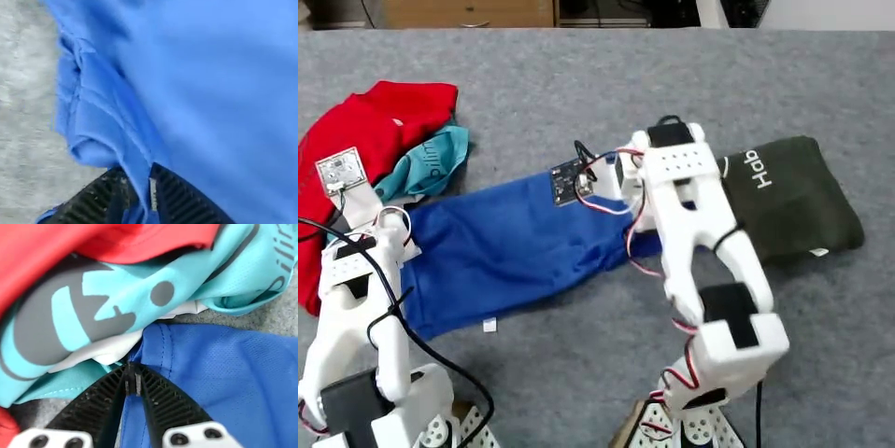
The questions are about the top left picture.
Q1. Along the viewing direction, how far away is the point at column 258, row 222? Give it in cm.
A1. 17.5

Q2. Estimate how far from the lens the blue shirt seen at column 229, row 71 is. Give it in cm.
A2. 14.6

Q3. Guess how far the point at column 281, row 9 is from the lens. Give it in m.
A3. 0.136

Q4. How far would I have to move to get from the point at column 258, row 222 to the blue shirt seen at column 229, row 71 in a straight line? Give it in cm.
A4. 9.1

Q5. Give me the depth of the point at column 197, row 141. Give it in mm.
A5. 159

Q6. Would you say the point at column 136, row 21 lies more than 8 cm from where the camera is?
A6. yep

